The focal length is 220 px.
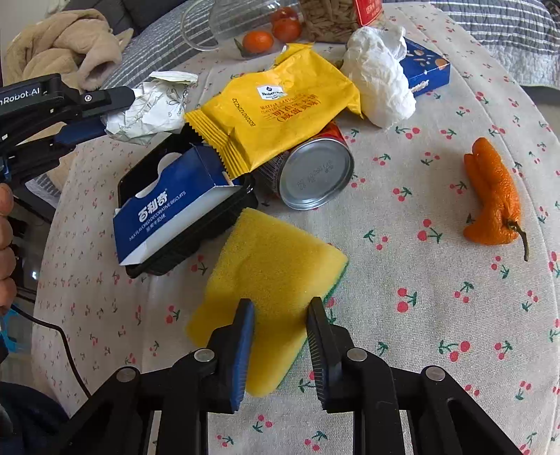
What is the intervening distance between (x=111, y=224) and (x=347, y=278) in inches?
10.59

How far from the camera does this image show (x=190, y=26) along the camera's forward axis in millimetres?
329

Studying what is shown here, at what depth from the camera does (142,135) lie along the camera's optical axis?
0.492 ft

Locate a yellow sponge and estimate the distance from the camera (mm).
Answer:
(270, 280), 113 mm

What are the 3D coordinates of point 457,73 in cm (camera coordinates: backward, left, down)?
(-16.2, -17.1, -15.6)

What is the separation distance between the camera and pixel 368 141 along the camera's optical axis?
0.548 feet

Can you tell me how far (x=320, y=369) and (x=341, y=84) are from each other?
171 millimetres

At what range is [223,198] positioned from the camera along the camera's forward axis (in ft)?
0.491

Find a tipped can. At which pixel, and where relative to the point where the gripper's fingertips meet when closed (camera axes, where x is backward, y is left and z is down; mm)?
(315, 175), offset (-14, -19, -71)

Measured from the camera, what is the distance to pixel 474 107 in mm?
145

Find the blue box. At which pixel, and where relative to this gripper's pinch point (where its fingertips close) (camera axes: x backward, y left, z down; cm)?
[165,214], offset (-1.8, 7.4, -4.9)

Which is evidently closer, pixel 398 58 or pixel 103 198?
pixel 398 58

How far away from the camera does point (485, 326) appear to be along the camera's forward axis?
9.7 cm

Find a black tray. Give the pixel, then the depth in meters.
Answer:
(189,242), 0.164 meters

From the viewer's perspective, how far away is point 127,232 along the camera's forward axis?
15.6 cm

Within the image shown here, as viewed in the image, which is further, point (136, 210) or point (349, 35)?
point (349, 35)

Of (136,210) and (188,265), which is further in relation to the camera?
(188,265)

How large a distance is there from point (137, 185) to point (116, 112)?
73 mm

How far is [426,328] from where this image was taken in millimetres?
111

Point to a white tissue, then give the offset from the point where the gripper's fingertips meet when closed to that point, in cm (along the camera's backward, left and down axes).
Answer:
[378, 81], offset (-1.5, -6.8, -14.5)

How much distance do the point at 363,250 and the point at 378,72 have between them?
0.416 feet

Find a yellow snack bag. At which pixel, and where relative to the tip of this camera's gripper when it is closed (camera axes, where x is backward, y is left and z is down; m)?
(284,109), offset (-0.010, -0.001, -0.112)

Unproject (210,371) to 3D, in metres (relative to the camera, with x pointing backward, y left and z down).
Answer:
(-0.067, 0.022, 0.042)
